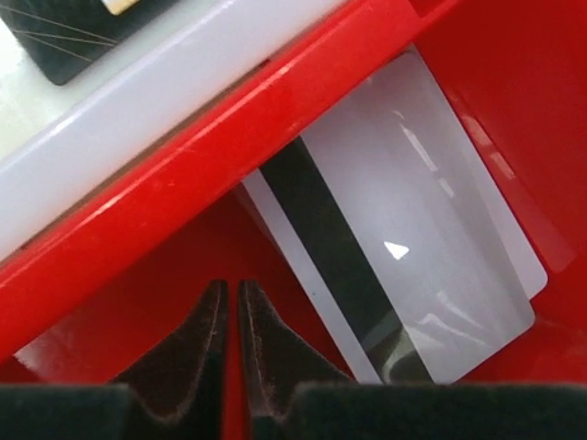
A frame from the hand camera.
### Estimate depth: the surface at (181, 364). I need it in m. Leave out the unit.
0.085

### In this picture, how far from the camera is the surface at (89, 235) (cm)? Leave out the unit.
7.1

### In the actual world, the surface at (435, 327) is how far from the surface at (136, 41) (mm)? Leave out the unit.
110

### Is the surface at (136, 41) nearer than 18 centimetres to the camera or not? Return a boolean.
true

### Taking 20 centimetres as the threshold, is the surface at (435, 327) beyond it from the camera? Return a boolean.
false

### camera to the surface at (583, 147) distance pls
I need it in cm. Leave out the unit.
11.7

